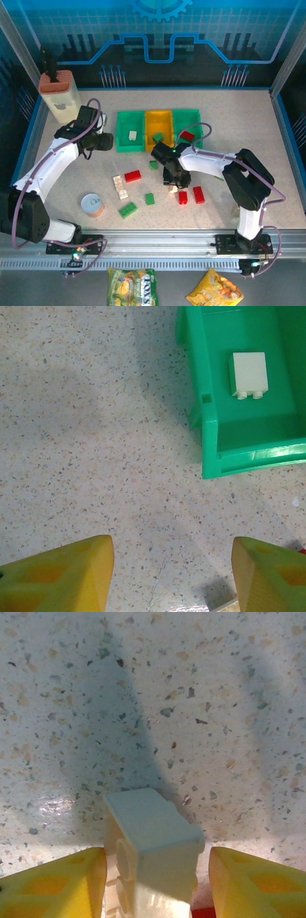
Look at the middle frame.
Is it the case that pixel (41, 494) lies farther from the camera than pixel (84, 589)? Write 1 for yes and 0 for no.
1

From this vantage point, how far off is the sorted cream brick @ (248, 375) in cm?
22.9

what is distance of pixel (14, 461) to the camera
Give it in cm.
25.0

